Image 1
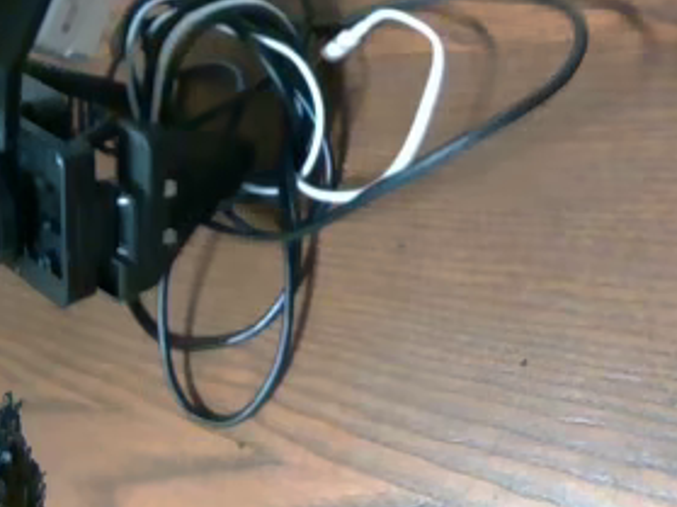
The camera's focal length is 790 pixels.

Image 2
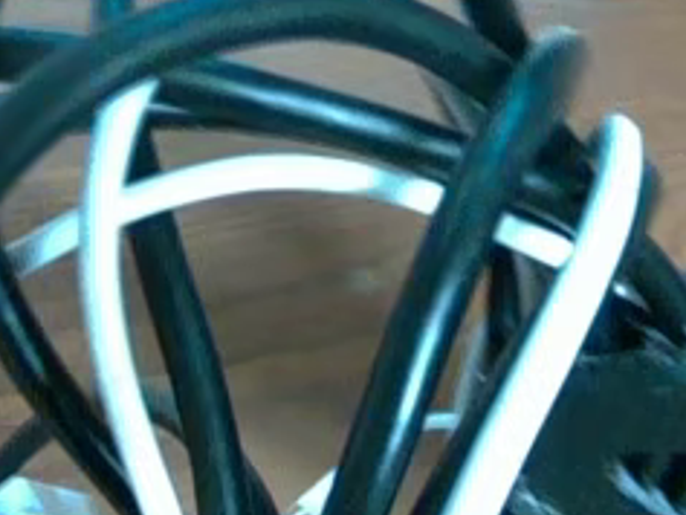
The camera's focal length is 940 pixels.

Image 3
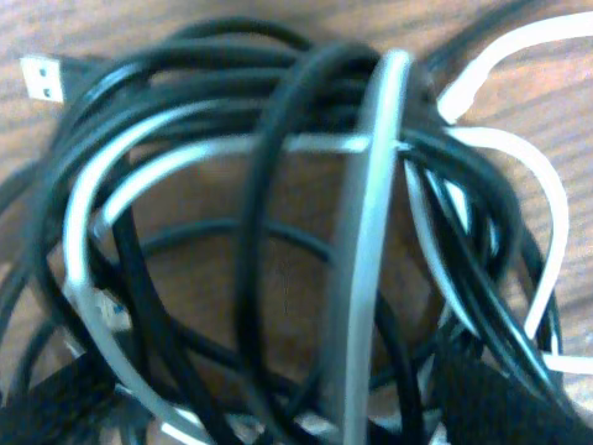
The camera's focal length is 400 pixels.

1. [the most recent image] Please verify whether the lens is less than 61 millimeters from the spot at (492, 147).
No.
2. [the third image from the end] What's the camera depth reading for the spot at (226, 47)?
383 millimeters.
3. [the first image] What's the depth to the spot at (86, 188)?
Approximately 276 millimeters.
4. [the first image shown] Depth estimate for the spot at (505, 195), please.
Roughly 303 millimeters from the viewpoint.
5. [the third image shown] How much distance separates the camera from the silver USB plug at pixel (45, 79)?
The camera is 124 millimeters from the silver USB plug at pixel (45, 79).
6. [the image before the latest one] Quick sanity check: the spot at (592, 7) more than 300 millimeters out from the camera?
Yes.
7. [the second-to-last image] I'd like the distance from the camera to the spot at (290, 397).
Roughly 386 millimeters.
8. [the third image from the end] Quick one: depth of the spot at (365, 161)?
The spot at (365, 161) sits about 343 millimeters away.
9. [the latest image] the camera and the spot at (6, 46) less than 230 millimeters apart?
Yes.
